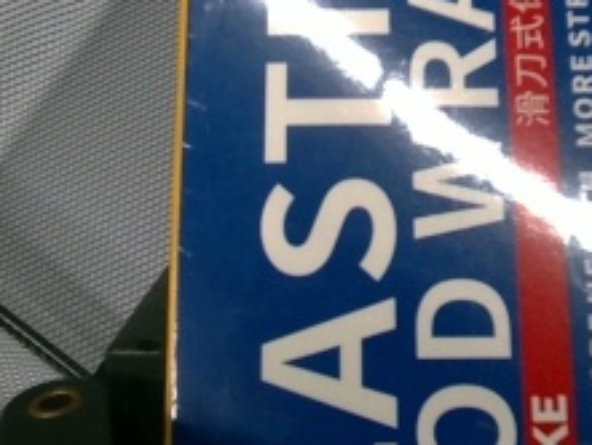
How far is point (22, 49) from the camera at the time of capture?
315mm

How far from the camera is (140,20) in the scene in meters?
0.31

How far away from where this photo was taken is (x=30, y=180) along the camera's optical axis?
29.6 cm

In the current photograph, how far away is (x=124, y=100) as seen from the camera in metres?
0.30

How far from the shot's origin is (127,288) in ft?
0.90

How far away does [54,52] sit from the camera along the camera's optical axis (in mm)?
311

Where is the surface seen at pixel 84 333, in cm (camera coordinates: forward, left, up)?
(27.3, 9.7, -5.2)

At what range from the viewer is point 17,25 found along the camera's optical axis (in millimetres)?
319

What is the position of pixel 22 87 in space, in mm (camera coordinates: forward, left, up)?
(310, 139, 69)

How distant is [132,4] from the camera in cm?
30.9

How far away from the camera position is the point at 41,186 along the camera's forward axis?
0.29 m

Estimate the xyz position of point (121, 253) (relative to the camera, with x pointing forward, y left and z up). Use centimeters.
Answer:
(27.9, 8.1, -1.5)
